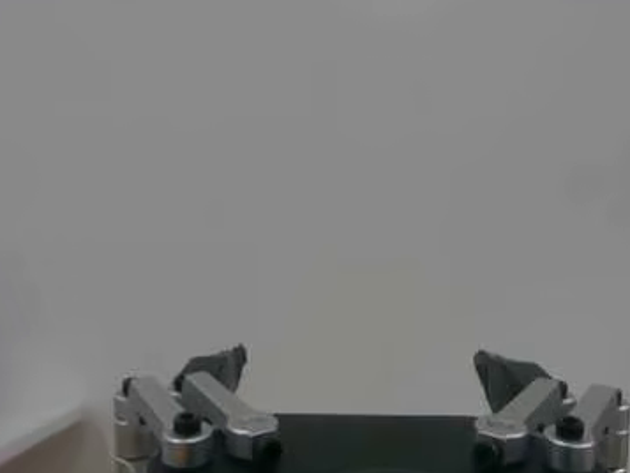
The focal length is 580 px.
1. The spot at (101, 392): how much farther than the spot at (560, 143) in cm? A rough figure will do.
The spot at (101, 392) is farther by 12 cm.
2. Q: distance between the spot at (233, 136) and the spot at (244, 184) in cm? A rough figure will do.
roughly 6 cm
3. Tell me how far it is between the spot at (339, 87) and the spot at (101, 392). I need it in cm. A rough figure will do.
About 47 cm, straight-line.
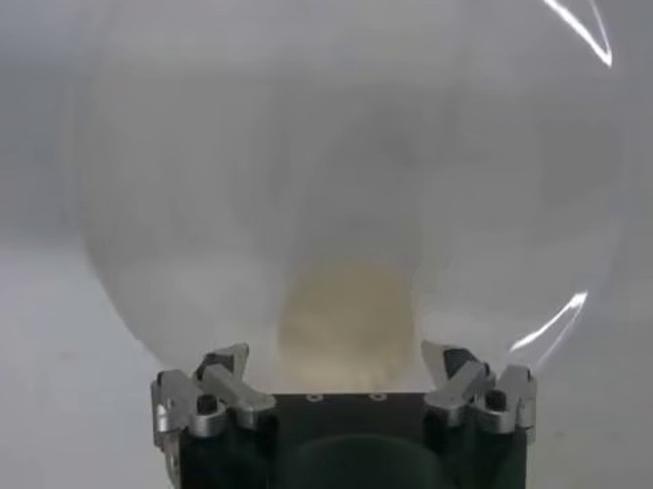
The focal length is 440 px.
4. Q: distance between the spot at (492, 100) and the spot at (363, 304) in cm? A rough figure will do.
roughly 14 cm
5. Tell me how far it is between the spot at (335, 472) and the spot at (100, 320). I need it in cm. A rough figure will do.
About 18 cm, straight-line.
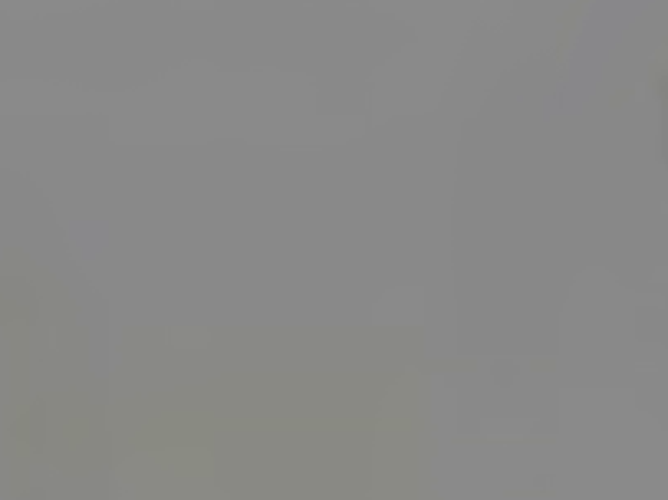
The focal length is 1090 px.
6. Q: distance between the spot at (518, 60) and the spot at (139, 205) in cm? A rough figure will do.
roughly 24 cm
7. Tell me how far it is between the spot at (445, 182) and the spot at (297, 74). I need it in cm. A rough figure will do.
About 11 cm, straight-line.
